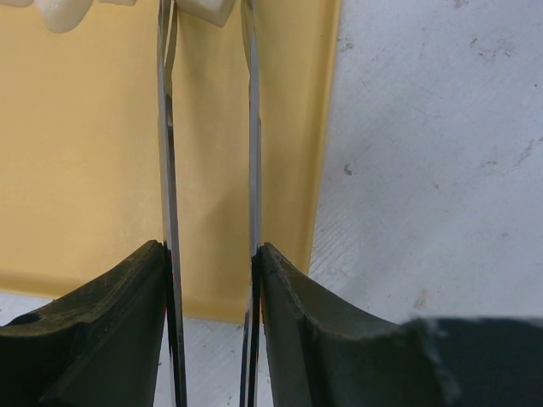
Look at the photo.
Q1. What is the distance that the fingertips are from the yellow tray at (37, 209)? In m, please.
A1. 0.120

